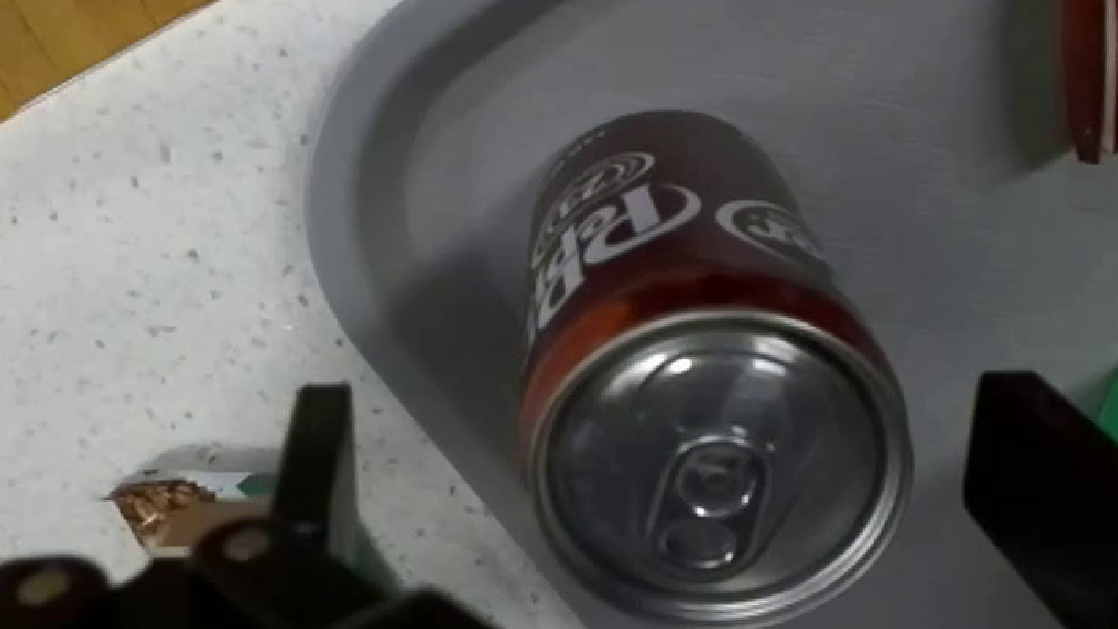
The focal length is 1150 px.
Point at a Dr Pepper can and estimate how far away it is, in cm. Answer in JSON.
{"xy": [713, 406], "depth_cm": 16.0}
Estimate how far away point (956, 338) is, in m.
0.264
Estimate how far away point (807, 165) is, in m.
0.251
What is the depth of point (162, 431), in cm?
29.4
